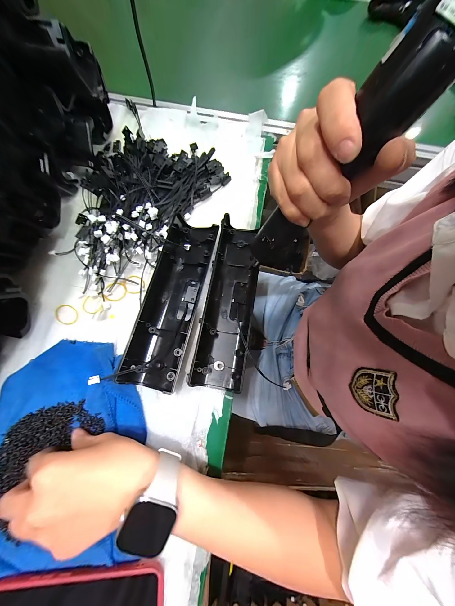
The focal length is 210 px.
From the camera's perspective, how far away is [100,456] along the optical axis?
0.182 meters

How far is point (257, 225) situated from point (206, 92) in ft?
3.325

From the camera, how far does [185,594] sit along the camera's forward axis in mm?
212

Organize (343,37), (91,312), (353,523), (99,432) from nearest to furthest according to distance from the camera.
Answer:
(353,523) → (99,432) → (91,312) → (343,37)

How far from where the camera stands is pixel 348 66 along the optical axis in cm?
66.5

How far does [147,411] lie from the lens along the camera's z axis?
25.7cm

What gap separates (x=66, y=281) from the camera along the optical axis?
303 mm

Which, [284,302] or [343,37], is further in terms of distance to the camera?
[343,37]

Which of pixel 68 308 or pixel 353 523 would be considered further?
pixel 68 308

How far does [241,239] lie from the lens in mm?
333

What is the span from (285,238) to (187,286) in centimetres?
16.0

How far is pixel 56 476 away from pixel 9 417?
143 mm

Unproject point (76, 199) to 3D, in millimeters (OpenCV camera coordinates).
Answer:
(-260, -179, 353)

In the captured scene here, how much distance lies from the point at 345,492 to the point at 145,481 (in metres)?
0.204

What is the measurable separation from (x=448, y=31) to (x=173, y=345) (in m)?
0.311

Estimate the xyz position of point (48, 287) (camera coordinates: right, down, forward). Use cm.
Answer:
(-26.1, -2.2, 29.8)

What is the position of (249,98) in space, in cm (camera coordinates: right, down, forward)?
(8.4, -79.6, 79.7)

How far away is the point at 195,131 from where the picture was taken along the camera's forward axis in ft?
1.359

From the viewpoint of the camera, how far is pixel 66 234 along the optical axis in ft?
1.078

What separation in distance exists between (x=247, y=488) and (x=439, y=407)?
0.632 ft

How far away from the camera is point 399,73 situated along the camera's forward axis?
106 millimetres

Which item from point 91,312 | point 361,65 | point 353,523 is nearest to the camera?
point 353,523

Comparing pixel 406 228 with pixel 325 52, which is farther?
pixel 325 52
